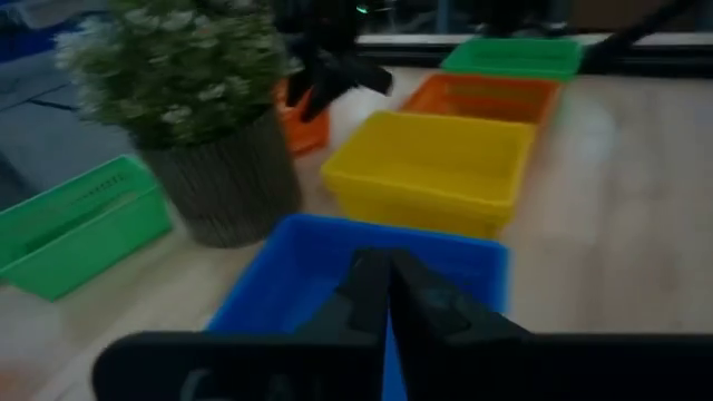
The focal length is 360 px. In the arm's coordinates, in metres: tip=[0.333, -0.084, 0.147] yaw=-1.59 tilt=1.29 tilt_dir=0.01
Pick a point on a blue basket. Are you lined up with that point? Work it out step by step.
Blue basket: pixel (291, 279)
Going straight down, the gripper lands: below the image
Error right in the image ~ -0.072 m
Error up in the image ~ 0.107 m
Image right, in the arm's axes = (cos(yaw), sin(yaw)) = (cos(-1.59), sin(-1.59)) = (-0.019, -1.000)
Image up, in the arm's axes = (-sin(yaw), cos(yaw)) = (1.000, -0.019)
Move = error right * image right + error up * image up = -0.072 * (-0.019, -1.000) + 0.107 * (1.000, -0.019) = (0.108, 0.070) m
New position = tip + move = (0.333, -0.084) + (0.108, 0.070) = (0.441, -0.014) m
Length of the move = sqrt(0.108**2 + 0.070**2) = 0.129 m
Lined up (within 0.02 m)? 0.129 >= 0.02, so no
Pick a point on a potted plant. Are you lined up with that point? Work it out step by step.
Potted plant: pixel (174, 62)
Going straight down, the gripper lands: below the image
Error right in the image ~ -0.136 m
Error up in the image ~ 0.177 m
Image right, in the arm's axes = (cos(yaw), sin(yaw)) = (cos(-1.59), sin(-1.59)) = (-0.019, -1.000)
Image up, in the arm's axes = (-sin(yaw), cos(yaw)) = (1.000, -0.019)
Move = error right * image right + error up * image up = -0.136 * (-0.019, -1.000) + 0.177 * (1.000, -0.019) = (0.180, 0.133) m
New position = tip + move = (0.333, -0.084) + (0.180, 0.133) = (0.513, 0.049) m
Length of the move = sqrt(0.180**2 + 0.133**2) = 0.224 m
Lined up (within 0.02 m)? 0.224 >= 0.02, so no
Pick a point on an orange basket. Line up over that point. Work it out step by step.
Orange basket: pixel (491, 98)
Going straight down, the gripper lands: below the image
Error right in the image ~ 0.150 m
Error up in the image ~ 0.375 m
Image right, in the arm's axes = (cos(yaw), sin(yaw)) = (cos(-1.59), sin(-1.59)) = (-0.019, -1.000)
Image up, in the arm's axes = (-sin(yaw), cos(yaw)) = (1.000, -0.019)
Move = error right * image right + error up * image up = 0.150 * (-0.019, -1.000) + 0.375 * (1.000, -0.019) = (0.372, -0.157) m
New position = tip + move = (0.333, -0.084) + (0.372, -0.157) = (0.705, -0.241) m
Length of the move = sqrt(0.372**2 + (-0.157)**2) = 0.404 m
Already lined up (within 0.02 m)? 0.404 >= 0.02, so no
